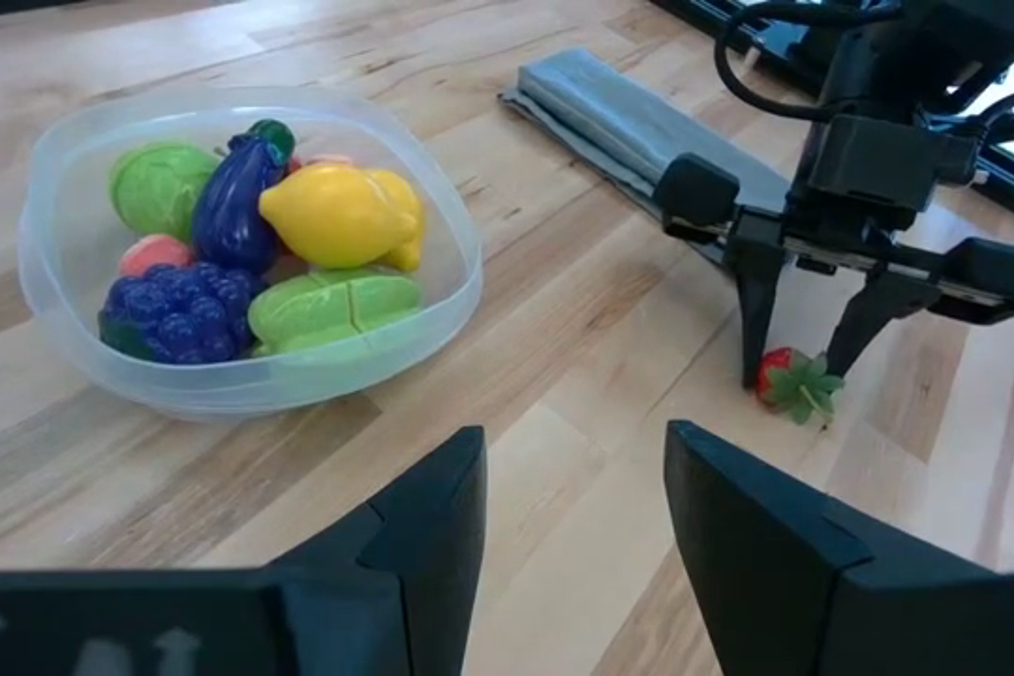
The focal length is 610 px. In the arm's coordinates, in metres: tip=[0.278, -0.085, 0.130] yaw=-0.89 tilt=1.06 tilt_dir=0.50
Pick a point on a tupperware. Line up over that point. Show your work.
Tupperware: at (64, 299)
Going straight down, the gripper lands at: (425, 639)
Offset right in the picture ≈ -0.145 m
Offset up in the picture ≈ 0.092 m
Picture right, in the arm's axes = (cos(yaw), sin(yaw)) = (cos(-0.89), sin(-0.89)) = (0.629, -0.777)
Picture up, in the arm's axes = (-sin(yaw), cos(yaw)) = (0.777, 0.629)
Move = offset right * picture right + offset up * picture up = -0.145 * (0.629, -0.777) + 0.092 * (0.777, 0.629) = (-0.020, 0.171) m
Target = tip + move = (0.278, -0.085) + (-0.020, 0.171) = (0.258, 0.086) m
Length of the move = sqrt((-0.020)^2 + 0.171^2) = 0.172 m
Already lined up (within 0.02 m)? 0.172 >= 0.02, so no
